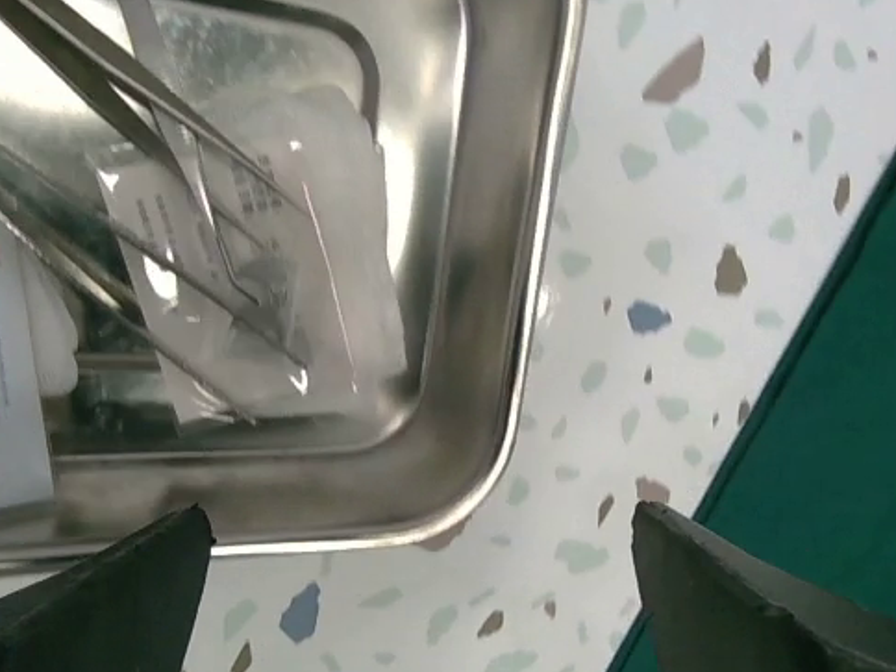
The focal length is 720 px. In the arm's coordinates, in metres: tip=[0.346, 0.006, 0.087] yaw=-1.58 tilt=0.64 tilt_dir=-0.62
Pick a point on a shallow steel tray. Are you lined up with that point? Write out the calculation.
Shallow steel tray: at (452, 41)
Where the gripper would land if it went straight down: (344, 418)
Gap right in the image ≈ 0.038 m
Gap up in the image ≈ 0.098 m
Image right, in the arm's axes = (cos(yaw), sin(yaw)) = (cos(-1.58), sin(-1.58)) = (-0.009, -1.000)
Image up, in the arm's axes = (-sin(yaw), cos(yaw)) = (1.000, -0.009)
Move = gap right × image right + gap up × image up = 0.038 × (-0.009, -1.000) + 0.098 × (1.000, -0.009) = (0.098, -0.039) m
Target = tip + move = (0.346, 0.006) + (0.098, -0.039) = (0.444, -0.033) m
Distance to move = √(0.098² + (-0.039)²) = 0.105 m
Lined up (within 0.02 m)? 0.105 ≥ 0.02, so no
